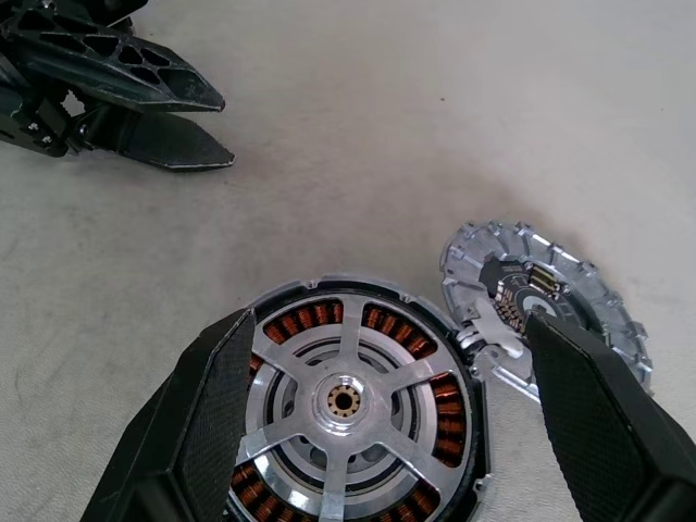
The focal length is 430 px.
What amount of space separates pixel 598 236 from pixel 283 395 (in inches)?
6.45

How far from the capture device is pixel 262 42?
0.917 feet

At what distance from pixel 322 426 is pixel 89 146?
0.17 meters

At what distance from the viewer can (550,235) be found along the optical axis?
0.653 ft

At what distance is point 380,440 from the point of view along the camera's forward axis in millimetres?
123

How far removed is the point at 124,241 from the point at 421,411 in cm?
13.6

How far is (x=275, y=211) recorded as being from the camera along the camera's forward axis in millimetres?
195

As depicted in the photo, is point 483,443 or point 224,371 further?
point 483,443

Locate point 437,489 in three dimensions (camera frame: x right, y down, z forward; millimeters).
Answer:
(26, 64, 119)

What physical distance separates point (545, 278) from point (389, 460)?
0.10 metres

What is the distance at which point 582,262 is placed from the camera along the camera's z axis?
18.3 centimetres

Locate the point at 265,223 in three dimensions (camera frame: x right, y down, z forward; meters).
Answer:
(-0.034, -0.017, 0.191)

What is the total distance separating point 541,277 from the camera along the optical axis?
0.17 m

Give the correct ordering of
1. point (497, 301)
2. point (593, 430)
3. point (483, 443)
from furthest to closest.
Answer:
point (497, 301)
point (483, 443)
point (593, 430)

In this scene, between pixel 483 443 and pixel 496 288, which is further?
pixel 496 288

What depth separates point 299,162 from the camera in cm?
21.6

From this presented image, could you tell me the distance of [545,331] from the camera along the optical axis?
94mm

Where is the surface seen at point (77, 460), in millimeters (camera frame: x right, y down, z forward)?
(-82, 62, 130)

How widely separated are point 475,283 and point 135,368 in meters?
0.12

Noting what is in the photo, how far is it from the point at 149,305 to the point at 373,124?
151 millimetres

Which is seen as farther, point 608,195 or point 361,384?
point 608,195

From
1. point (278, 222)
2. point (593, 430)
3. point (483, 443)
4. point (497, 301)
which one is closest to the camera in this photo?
point (593, 430)

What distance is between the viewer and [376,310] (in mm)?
146
